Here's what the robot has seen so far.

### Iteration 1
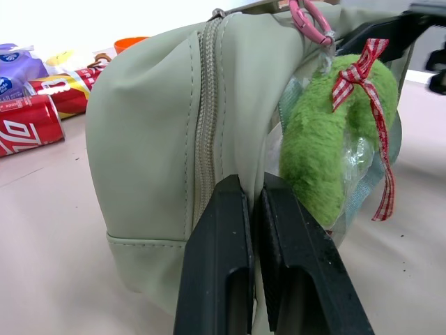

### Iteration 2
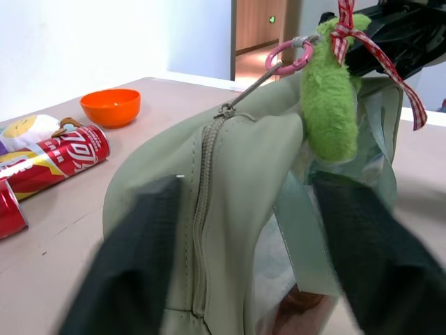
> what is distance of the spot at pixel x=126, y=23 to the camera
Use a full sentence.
Seen from the camera, the spot at pixel x=126, y=23 lies at a depth of 756 millimetres.
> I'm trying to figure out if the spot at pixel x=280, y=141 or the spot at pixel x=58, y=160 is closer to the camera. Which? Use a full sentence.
Of the spot at pixel x=280, y=141 and the spot at pixel x=58, y=160, the one in front from the camera's view is the spot at pixel x=280, y=141.
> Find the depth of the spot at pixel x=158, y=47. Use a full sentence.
The camera's distance to the spot at pixel x=158, y=47 comes out to 869 millimetres.
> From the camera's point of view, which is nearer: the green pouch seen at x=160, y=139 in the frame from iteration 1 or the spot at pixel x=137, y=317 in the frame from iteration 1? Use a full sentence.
Measured from the camera, the closer of the green pouch seen at x=160, y=139 in the frame from iteration 1 and the spot at pixel x=137, y=317 in the frame from iteration 1 is the green pouch seen at x=160, y=139 in the frame from iteration 1.
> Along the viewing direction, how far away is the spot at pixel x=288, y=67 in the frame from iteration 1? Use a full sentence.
From the lens, the spot at pixel x=288, y=67 in the frame from iteration 1 is about 94 millimetres away.
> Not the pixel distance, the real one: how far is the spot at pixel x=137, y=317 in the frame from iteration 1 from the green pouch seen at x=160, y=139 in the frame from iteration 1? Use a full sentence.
A straight line from the spot at pixel x=137, y=317 in the frame from iteration 1 to the green pouch seen at x=160, y=139 in the frame from iteration 1 would be 116 millimetres long.
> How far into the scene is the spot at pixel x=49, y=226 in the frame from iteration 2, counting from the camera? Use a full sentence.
From the look of it, the spot at pixel x=49, y=226 in the frame from iteration 2 is 294 millimetres from the camera.
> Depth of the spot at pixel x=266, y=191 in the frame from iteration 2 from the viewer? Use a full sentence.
The depth of the spot at pixel x=266, y=191 in the frame from iteration 2 is 91 millimetres.
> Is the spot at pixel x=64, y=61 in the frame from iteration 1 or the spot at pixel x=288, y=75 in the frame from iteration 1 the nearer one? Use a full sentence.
Of the two, the spot at pixel x=64, y=61 in the frame from iteration 1 and the spot at pixel x=288, y=75 in the frame from iteration 1, the one nearest the camera is the spot at pixel x=288, y=75 in the frame from iteration 1.
